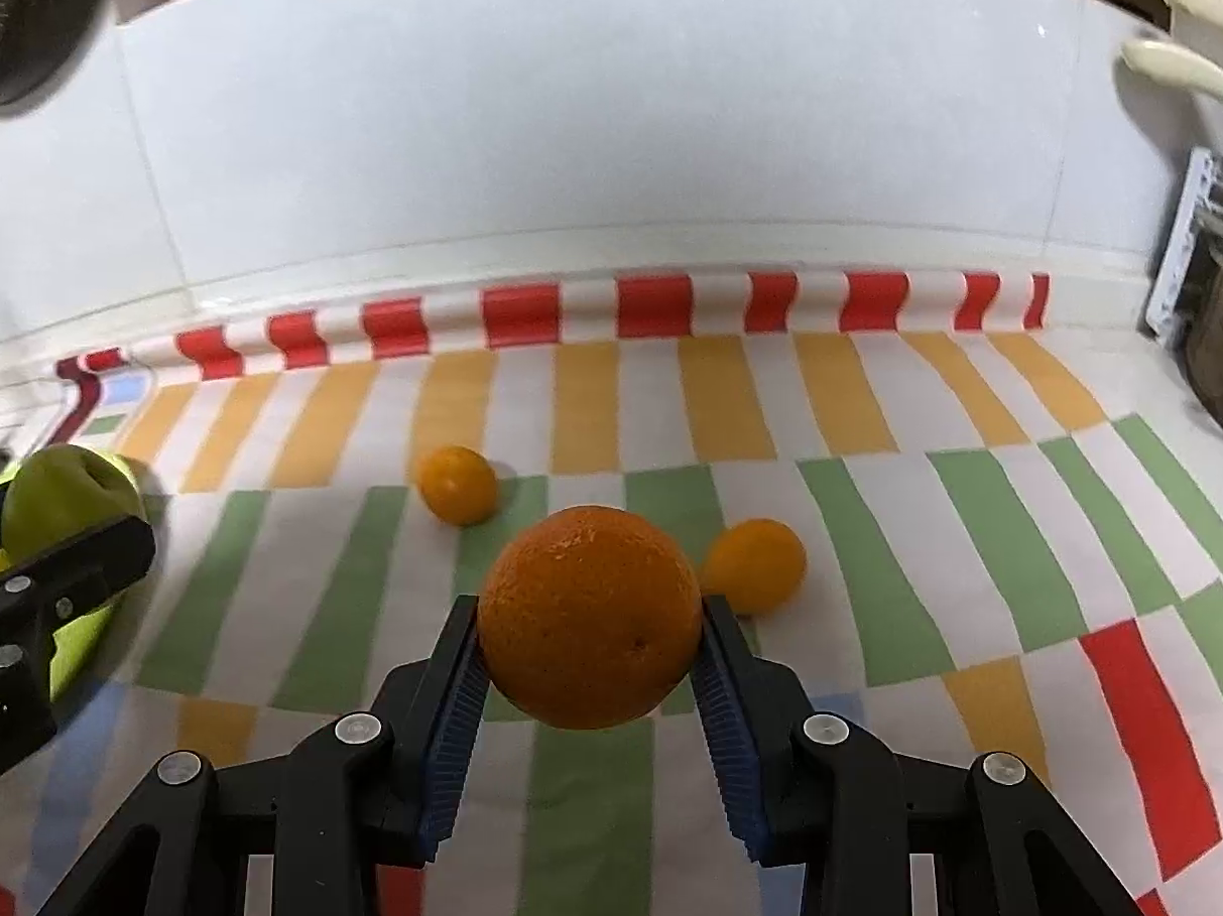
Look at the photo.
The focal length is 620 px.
Input: If the big round green fruit seen at [68, 490] were knocked directly away from the smaller orange seen at [757, 562], would it slide toward the left or right edge of the picture?
Output: Left
Input: An arrow in the image starts at the larger orange seen at [589, 604] and ends at the big round green fruit seen at [68, 490]. Ignoring vertical movement, which way does it point, left or right?
Output: Left
Input: Assuming x increases rightward, does the lime-green plate seen at [74, 649] have a larger x-coordinate than the image's centre pixel?
Output: No
